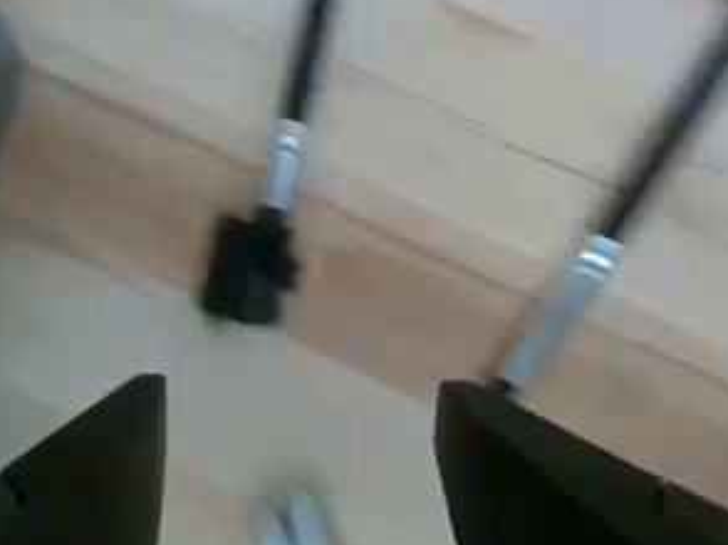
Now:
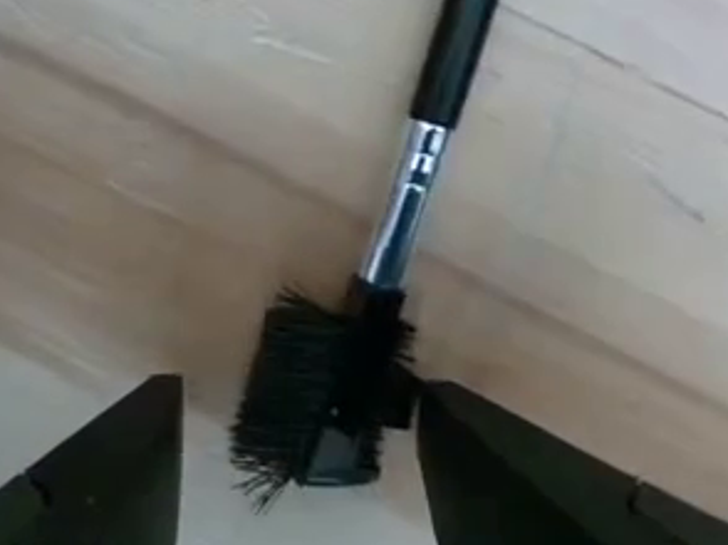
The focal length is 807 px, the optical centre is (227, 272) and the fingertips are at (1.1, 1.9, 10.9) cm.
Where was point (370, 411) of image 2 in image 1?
[272, 280]
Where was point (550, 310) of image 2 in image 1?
[370, 219]
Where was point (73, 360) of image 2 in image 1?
[107, 262]
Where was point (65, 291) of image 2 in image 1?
[101, 221]
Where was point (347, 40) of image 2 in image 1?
[247, 77]
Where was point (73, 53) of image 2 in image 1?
[104, 90]
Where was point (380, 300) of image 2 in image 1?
[274, 216]
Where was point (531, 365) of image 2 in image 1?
[361, 250]
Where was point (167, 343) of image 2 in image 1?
[158, 247]
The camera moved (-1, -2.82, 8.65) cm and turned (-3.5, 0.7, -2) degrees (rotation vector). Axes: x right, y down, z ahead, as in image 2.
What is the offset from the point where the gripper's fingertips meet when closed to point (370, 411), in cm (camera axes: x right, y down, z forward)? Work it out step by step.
In image 1: (272, 280)
Lens distortion: small
Without the rotation = (272, 280) rotated by (3.5, -0.7, 2) degrees = (263, 232)
Shift in y = 232 - 411 = -179 px
Pixels from centre = 232 - 272 = -40 px
Depth = (focal length · move down - pixels from centre · move ahead) / shift = (807 · (-2.82) - (-40) · 8.65) / (-179) = (-2275.74 - (-346)) / (-179) = -1929.74 / (-179) = 10.8 cm
Right of the camera = (x - centre x) · depth / focal length = (370 - 227) · 10.8 / 807 = 1.9 cm
Down from the camera = (y - centre y) · depth / focal length = (411 - 272) · 10.8 / 807 = 1.9 cm
Offset = (right, down, depth) - fingertips = (1.9, 1.9, 10.8) - (1.1, 1.9, 10.9) = (0.8, 0.0, -0.1) cm
Between the fingers? yes
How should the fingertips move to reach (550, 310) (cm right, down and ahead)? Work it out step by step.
In image 1: (370, 219)
Lens distortion: small
Without the rotation = (370, 219) rotated by (3.5, -0.7, 2) degrees = (363, 174)
Shift in x = 363 - 550 = -187 px
Pixels from centre = 363 - 227 = 136 px
Depth = (focal length · move right - pixels from centre · move ahead) / shift = (807 · (-1) - 136 · 8.65) / (-187) = (-807 - 1176.4) / (-187) = -1983.4 / (-187) = 10.6 cm
Right of the camera = (x - centre x) · depth / focal length = (550 - 227) · 10.6 / 807 = 4.2 cm
Down from the camera = (y - centre y) · depth / focal length = (310 - 272) · 10.6 / 807 = 0.5 cm
Offset = (right, down, depth) - fingertips = (4.2, 0.5, 10.6) - (1.1, 1.9, 10.9) = (3.1, -1.4, -0.3) cm
Between the fingers? maybe
